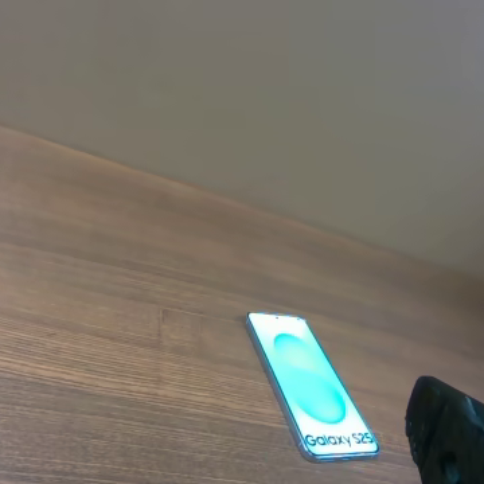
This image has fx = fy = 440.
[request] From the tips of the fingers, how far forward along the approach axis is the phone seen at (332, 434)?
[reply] Around 161 millimetres to go.
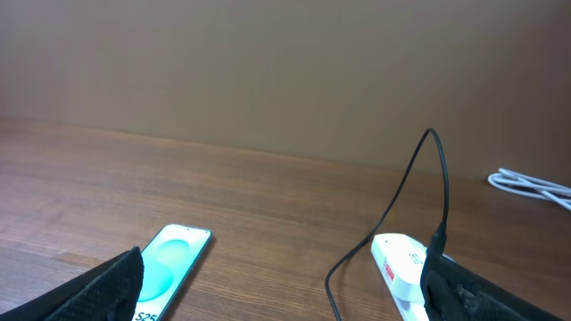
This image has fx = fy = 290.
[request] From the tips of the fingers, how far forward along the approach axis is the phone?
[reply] Around 196 millimetres to go.
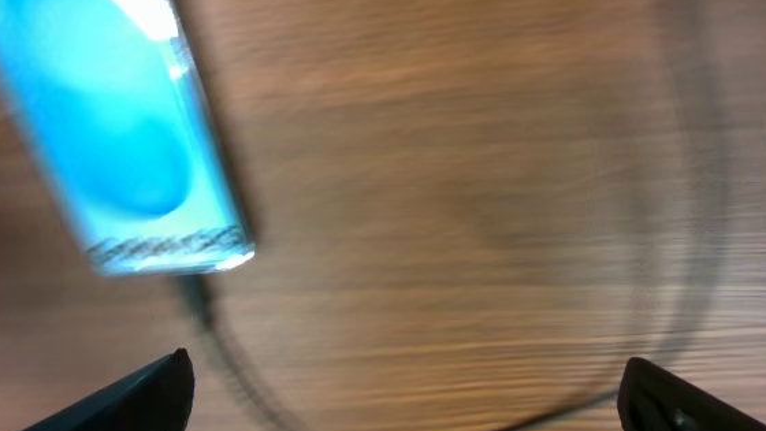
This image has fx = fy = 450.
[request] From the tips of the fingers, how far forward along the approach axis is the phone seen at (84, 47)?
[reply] Around 87 millimetres to go.
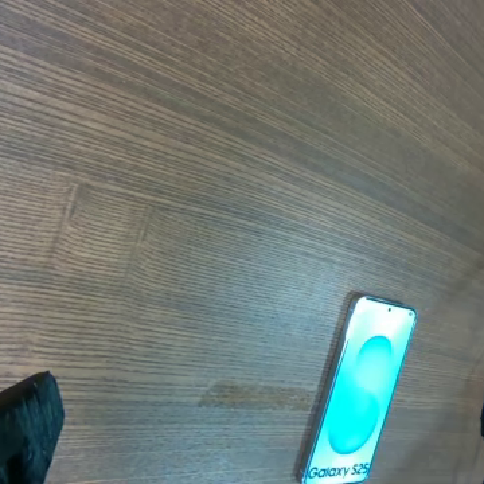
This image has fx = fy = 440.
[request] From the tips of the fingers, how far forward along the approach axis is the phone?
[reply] Around 195 millimetres to go.
